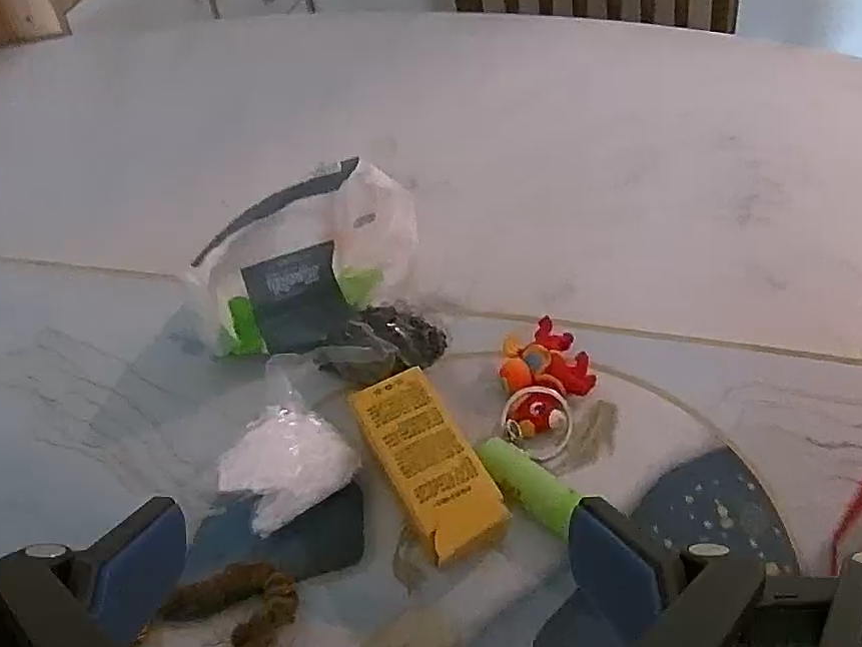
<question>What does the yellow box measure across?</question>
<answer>Around 3 cm</answer>
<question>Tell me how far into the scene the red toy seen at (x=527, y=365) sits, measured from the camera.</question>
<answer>Around 31 cm</answer>
